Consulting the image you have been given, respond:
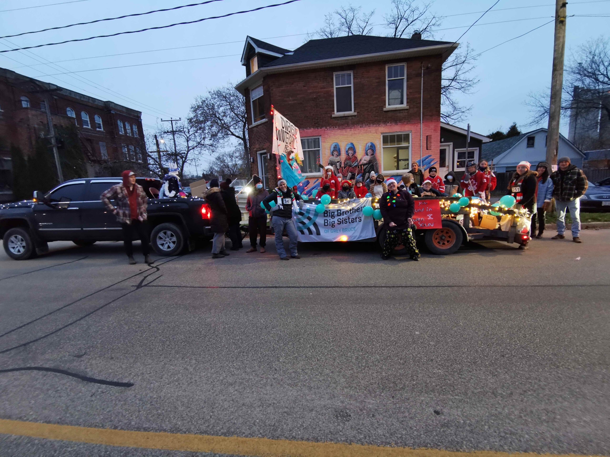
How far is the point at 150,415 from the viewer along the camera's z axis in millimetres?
2289

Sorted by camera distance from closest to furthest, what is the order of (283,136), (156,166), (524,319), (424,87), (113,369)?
(113,369), (524,319), (283,136), (424,87), (156,166)

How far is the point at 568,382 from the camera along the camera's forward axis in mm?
2463

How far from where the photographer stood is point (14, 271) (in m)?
6.77

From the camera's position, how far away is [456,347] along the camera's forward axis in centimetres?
301

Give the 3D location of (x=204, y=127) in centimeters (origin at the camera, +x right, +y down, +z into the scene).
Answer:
(-1082, -1087, 3381)

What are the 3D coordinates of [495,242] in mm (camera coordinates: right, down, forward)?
(4428, 330, 7312)

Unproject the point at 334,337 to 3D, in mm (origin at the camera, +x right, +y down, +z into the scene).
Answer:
(311, 1150, 3326)

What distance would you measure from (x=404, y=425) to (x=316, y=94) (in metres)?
15.4

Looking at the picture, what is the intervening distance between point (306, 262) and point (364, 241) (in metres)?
1.49

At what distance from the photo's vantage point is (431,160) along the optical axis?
1499cm

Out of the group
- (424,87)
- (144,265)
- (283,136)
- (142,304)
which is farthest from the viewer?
(424,87)

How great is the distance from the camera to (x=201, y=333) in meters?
3.54

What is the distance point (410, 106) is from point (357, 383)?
14789mm

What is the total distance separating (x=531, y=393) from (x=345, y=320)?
5.98ft

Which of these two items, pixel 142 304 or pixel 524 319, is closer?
pixel 524 319

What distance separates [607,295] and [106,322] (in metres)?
6.42

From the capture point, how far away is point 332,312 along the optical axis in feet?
12.9

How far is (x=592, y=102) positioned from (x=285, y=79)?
31.5 meters

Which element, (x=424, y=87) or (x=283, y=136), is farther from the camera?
(x=424, y=87)

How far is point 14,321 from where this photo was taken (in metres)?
4.10

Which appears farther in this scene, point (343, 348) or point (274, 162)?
point (274, 162)

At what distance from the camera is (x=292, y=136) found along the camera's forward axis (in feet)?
31.4
